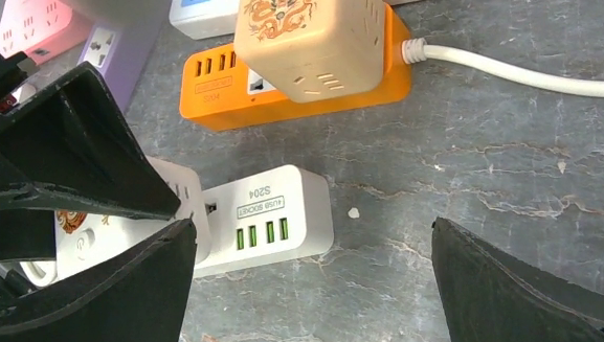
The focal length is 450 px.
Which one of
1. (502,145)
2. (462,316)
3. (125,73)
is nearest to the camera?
(462,316)

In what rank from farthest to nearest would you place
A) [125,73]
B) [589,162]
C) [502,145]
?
[125,73] → [502,145] → [589,162]

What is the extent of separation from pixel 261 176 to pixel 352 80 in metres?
0.081

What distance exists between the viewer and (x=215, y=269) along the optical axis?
0.941 feet

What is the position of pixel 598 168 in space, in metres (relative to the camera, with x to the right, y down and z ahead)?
(0.137, -0.001, 0.202)

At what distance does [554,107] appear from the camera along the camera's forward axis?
0.718 feet

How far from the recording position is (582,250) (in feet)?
0.651

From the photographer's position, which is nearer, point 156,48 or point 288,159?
point 288,159

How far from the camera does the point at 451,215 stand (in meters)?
0.234

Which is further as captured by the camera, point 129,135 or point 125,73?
point 125,73

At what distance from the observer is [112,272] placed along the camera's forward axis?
0.099 meters

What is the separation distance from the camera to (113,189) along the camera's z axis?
7.86 inches

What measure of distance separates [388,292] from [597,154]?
122mm

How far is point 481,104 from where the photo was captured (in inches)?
9.40

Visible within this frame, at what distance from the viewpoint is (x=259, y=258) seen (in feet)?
0.865

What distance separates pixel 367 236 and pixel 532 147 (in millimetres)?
98

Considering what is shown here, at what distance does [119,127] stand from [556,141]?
0.679ft

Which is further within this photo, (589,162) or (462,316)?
(589,162)

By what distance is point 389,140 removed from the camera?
0.263 metres

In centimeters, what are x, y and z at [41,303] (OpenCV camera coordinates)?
(-4.7, 2.4, 8.2)

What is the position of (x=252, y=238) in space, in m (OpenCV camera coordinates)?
(-0.028, 0.039, 0.262)

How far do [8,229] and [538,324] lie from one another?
0.760 feet

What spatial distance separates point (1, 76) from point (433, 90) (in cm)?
20.7
